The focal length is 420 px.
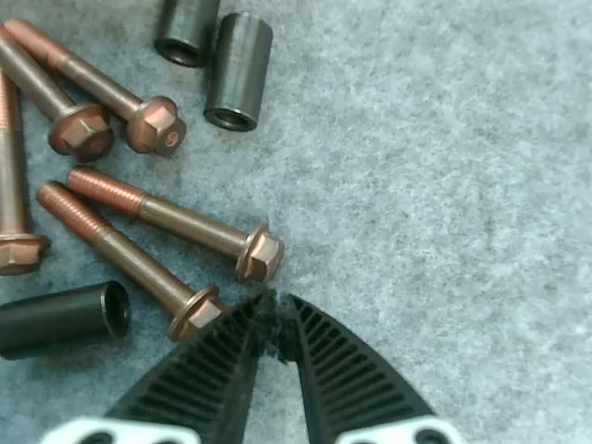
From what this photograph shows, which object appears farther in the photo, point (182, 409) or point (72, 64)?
point (72, 64)

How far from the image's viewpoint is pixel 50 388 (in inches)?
5.22

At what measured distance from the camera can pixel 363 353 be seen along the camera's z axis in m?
0.10

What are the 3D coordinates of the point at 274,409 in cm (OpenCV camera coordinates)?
(-1.0, 5.9, 13.2)

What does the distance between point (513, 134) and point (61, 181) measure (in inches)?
6.09

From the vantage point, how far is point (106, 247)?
0.13 meters

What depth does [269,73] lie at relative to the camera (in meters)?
0.15

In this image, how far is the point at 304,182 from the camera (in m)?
0.14

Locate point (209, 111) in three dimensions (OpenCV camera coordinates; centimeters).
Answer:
(-3.2, -3.6, 13.6)

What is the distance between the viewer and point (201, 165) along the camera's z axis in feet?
0.47

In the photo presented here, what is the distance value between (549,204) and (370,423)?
0.10 m

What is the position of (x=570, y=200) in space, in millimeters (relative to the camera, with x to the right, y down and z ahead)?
(88, -8, 141)

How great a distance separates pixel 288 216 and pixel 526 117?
0.292ft

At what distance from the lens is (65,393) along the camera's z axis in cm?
13.2

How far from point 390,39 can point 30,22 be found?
0.426ft

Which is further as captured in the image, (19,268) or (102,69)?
(102,69)

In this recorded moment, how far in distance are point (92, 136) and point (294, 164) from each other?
64mm

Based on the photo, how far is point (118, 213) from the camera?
0.457ft

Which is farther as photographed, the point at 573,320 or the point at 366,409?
the point at 573,320

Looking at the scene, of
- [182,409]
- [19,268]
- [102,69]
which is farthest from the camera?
[102,69]

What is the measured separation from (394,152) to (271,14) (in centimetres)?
6.6

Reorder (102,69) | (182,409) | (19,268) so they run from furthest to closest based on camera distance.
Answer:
1. (102,69)
2. (19,268)
3. (182,409)

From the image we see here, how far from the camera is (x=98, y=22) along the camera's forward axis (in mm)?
150
